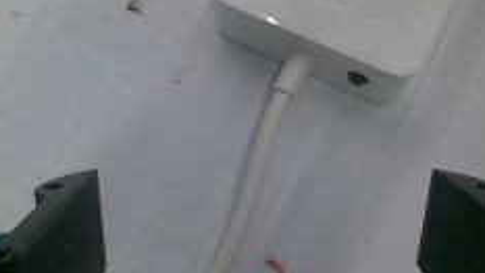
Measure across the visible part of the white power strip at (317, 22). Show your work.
Actual size: about 8.5 cm
Opposite edges: (221, 22), (442, 22)
Apparent size = 442 - 221 = 221 px
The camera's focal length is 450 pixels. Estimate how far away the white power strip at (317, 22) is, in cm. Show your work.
Distance = focal length * actual size / apparent size = 450 * 8.5 / 221 = 17.3 cm
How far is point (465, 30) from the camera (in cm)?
19.3
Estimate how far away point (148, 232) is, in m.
0.19
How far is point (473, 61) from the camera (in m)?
0.19
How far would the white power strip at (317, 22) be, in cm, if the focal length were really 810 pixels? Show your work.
Distance = focal length * actual size / apparent size = 810 * 8.5 / 221 = 31.2 cm
